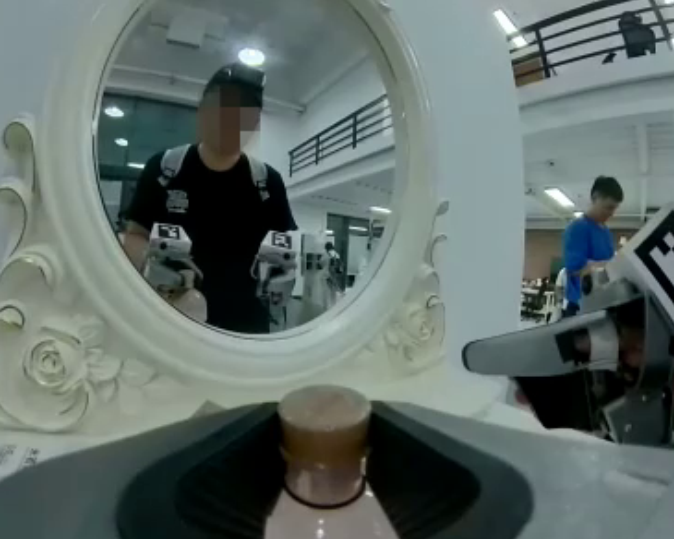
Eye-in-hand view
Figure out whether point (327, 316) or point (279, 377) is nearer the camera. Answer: Point (279, 377)
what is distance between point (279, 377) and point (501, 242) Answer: 68.9 cm
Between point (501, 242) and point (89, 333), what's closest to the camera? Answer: Point (89, 333)
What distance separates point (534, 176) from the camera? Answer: 344.4 cm
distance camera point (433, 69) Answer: 49.1 cm
